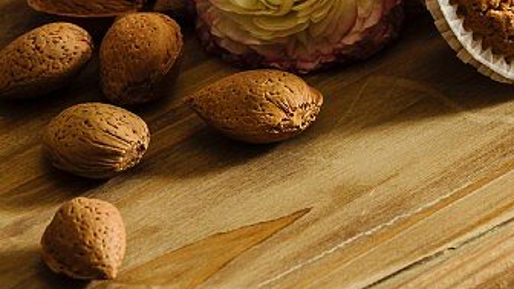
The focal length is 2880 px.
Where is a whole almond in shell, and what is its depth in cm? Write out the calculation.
Pixel: (257, 104)
Opposite edges: (187, 104), (322, 104)
Apparent size = 322 - 187 = 135 px
Real size ≈ 3.2 cm
Distance = focal length · real size / apparent size = 2880 · 3.2 / 135 = 68.3 cm
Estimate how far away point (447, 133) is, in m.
0.685
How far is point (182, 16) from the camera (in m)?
0.723
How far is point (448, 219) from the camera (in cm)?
65.9
